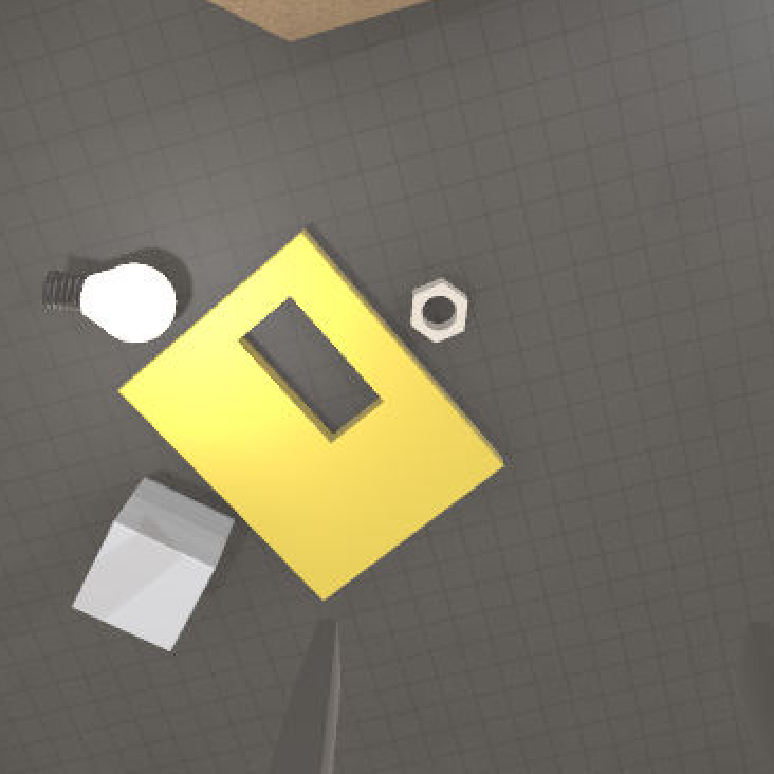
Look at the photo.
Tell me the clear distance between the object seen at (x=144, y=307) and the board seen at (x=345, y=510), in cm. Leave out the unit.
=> 0.6
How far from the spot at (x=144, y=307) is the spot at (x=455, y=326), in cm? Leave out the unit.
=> 10.8
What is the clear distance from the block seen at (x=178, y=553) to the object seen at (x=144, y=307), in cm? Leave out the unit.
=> 5.9
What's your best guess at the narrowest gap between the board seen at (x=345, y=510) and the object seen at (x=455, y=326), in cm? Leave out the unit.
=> 0.8
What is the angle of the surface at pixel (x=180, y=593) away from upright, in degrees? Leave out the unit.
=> 90
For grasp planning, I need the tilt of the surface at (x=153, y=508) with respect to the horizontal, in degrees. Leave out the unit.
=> 90
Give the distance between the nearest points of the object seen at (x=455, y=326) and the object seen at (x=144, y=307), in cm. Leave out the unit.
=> 8.4
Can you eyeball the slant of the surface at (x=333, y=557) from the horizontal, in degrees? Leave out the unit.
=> 0
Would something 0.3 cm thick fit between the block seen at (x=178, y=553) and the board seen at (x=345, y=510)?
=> Yes
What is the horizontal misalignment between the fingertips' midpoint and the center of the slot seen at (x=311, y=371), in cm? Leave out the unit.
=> 5.7
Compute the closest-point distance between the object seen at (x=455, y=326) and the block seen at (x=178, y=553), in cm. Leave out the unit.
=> 10.8
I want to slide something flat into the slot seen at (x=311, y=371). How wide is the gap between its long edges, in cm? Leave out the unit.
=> 2.6
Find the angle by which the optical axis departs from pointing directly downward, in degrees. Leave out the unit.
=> 18
